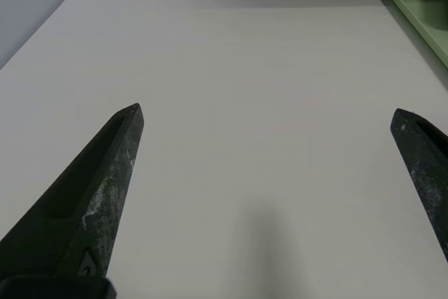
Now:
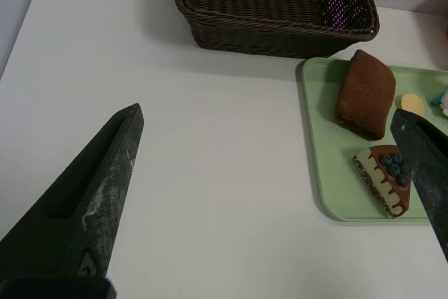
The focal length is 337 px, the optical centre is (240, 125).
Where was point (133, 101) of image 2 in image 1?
[183, 32]
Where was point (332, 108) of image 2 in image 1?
[444, 19]
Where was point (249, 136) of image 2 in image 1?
[337, 49]
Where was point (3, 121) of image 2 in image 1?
[33, 56]
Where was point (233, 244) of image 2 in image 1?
[344, 157]
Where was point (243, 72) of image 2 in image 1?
[314, 4]
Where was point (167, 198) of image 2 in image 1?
[231, 110]
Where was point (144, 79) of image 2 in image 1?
[197, 17]
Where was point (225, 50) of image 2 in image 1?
out of view
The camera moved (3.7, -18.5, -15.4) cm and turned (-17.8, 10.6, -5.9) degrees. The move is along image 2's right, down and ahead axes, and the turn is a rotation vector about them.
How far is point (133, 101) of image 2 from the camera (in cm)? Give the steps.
Same point in image 1: (183, 32)
Lens distortion: small
With the camera's turn undone = (183, 32) rotated by (17.8, -10.6, 5.9) degrees = (119, -116)
Shift in y = -116 - 101 = -217 px
Pixels from centre = -116 - 125 = -241 px
Depth = (focal length * move down - pixels from centre * move ahead) / shift = (337 * (-18.5) - (-241) * (-15.4)) / (-217) = (-6234.5 - 3711.4) / (-217) = -9945.9 / (-217) = 45.8 cm
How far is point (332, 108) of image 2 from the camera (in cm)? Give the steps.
Same point in image 1: (444, 19)
Lens distortion: small
With the camera's turn undone = (444, 19) rotated by (17.8, -10.6, 5.9) degrees = (404, -74)
Shift in y = -74 - 108 = -182 px
Pixels from centre = -74 - 125 = -199 px
Depth = (focal length * move down - pixels from centre * move ahead) / shift = (337 * (-18.5) - (-199) * (-15.4)) / (-182) = (-6234.5 - 3064.6) / (-182) = -9299.1 / (-182) = 51.1 cm
